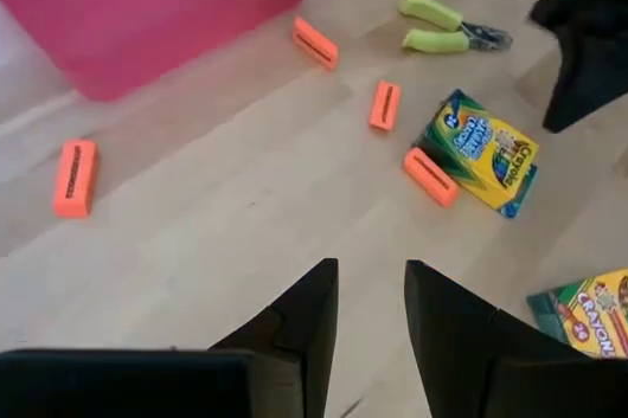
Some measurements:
Operator: Should the operator aim the camera further right or left to push the crayon box at <479, 149> out of the frame sooner?
Robot: left
Operator: Would swinging the camera right bring the crayon box at <479, 149> closer to the middle of the image?
Robot: yes
